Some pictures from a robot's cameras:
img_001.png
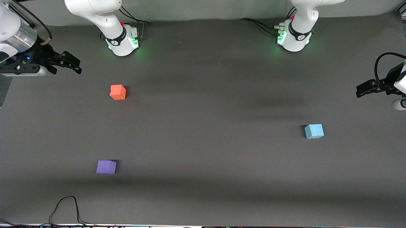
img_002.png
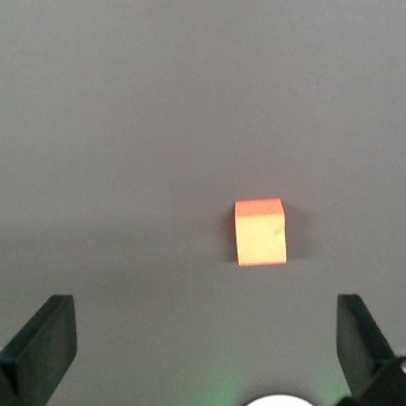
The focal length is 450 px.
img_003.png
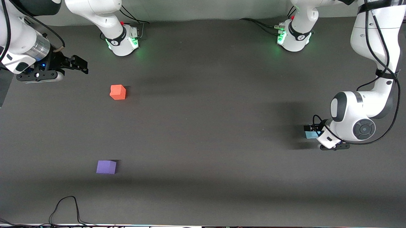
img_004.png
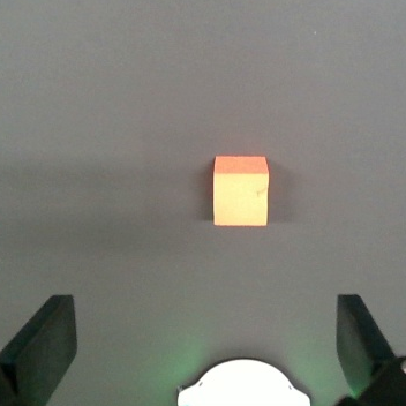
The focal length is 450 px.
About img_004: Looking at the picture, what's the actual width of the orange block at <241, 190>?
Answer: The real-world width of the orange block at <241, 190> is close to 6.2 centimeters.
